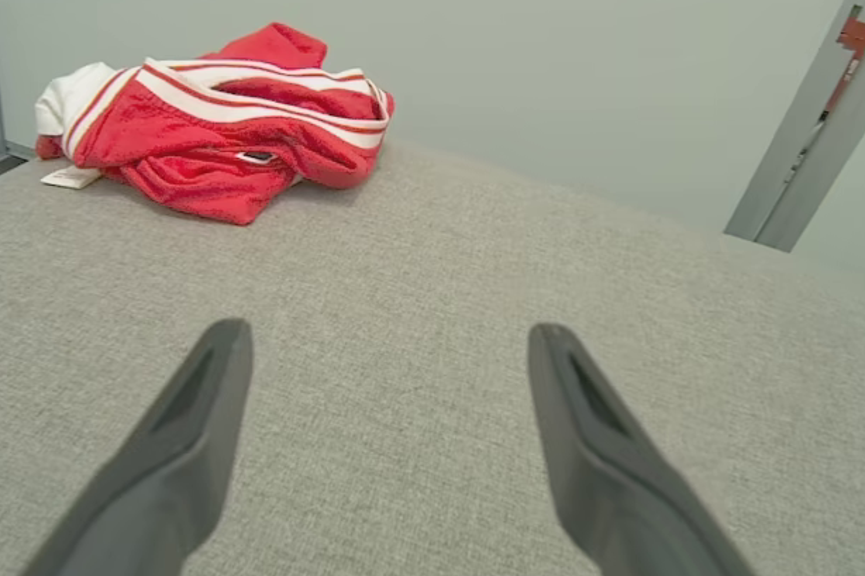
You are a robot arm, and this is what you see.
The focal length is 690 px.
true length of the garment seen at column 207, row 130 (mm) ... 192
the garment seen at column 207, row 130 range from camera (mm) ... 368
